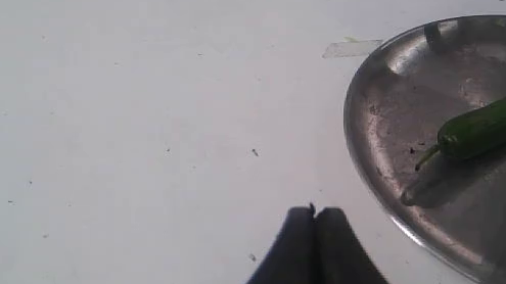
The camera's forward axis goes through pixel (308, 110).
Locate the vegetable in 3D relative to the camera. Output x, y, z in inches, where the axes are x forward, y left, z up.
(11.7, -4.1, -0.4)

